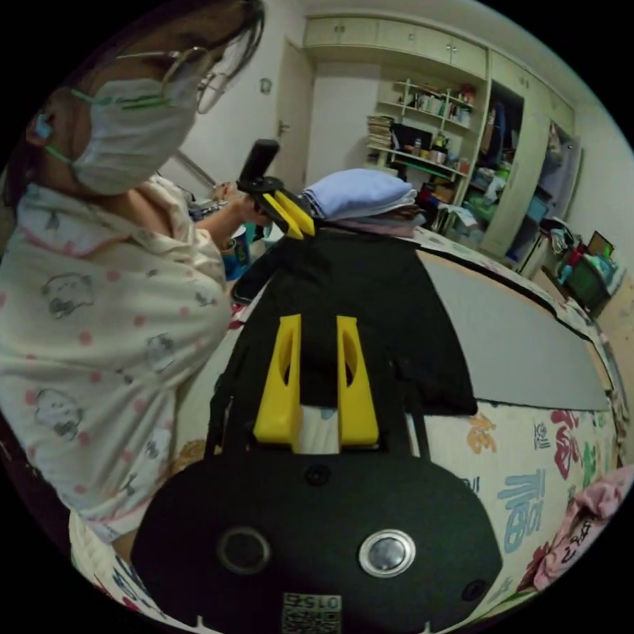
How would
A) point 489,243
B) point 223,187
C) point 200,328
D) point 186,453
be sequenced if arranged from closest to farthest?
point 186,453, point 200,328, point 223,187, point 489,243

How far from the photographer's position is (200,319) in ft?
1.155

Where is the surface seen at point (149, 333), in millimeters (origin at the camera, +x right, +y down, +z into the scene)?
(-255, 23, 242)

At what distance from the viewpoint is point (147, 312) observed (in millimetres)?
244

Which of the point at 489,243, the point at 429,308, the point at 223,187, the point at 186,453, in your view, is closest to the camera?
the point at 186,453

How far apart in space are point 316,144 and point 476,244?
4.485 meters

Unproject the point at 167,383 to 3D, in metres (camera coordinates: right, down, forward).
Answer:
(-0.244, 0.105, 0.264)

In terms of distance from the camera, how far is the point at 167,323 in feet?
0.912

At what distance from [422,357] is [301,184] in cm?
564.2

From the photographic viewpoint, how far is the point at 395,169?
10.545 ft

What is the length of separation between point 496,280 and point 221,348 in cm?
149.8

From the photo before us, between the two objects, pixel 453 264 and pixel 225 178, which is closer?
pixel 453 264

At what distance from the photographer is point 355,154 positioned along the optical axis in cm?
393.7

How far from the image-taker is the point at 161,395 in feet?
0.804

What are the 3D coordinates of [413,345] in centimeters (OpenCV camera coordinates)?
(26.2, 7.6, 50.7)

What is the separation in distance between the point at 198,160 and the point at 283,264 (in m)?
2.574

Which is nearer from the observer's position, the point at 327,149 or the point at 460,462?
the point at 460,462

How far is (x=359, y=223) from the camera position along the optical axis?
1.086 metres

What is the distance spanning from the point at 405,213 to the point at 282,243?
2.453ft

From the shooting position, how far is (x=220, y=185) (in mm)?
2093

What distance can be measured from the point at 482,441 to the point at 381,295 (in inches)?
20.22

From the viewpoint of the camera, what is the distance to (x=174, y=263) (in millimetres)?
314
